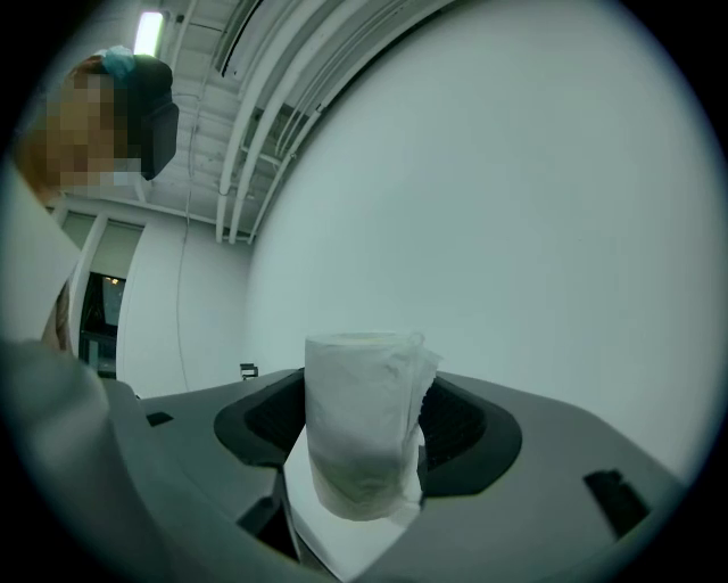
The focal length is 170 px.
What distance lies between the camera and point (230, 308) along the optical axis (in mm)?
1679

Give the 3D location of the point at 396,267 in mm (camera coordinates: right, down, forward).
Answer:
(51, -35, 273)

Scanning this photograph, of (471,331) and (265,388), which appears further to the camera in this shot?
(471,331)

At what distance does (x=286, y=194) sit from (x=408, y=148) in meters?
1.072

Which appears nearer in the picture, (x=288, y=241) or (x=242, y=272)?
(x=288, y=241)

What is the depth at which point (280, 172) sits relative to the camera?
1090 millimetres

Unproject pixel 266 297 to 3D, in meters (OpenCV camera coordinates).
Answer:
(-0.567, 0.053, 0.918)

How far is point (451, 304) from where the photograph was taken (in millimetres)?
200

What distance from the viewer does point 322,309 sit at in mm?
423

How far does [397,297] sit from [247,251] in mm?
2361

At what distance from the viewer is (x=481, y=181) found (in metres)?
0.182

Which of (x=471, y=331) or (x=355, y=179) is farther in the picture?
(x=355, y=179)

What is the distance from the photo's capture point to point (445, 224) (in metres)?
0.219

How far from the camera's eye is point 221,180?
102.7 centimetres

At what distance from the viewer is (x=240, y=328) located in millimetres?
1691

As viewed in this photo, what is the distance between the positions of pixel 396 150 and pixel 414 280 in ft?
0.965

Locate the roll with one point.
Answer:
(361, 428)

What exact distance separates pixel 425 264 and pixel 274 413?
23.2 cm
